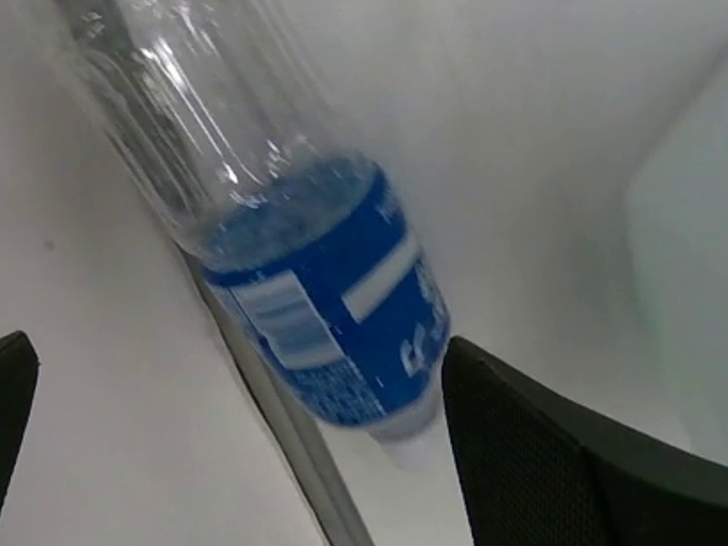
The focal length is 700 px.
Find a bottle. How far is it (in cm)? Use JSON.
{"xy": [291, 221], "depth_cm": 20.5}
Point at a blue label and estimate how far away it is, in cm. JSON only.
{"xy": [346, 313], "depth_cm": 19.7}
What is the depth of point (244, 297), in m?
0.20
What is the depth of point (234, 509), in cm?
33.2
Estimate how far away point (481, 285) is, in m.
0.26
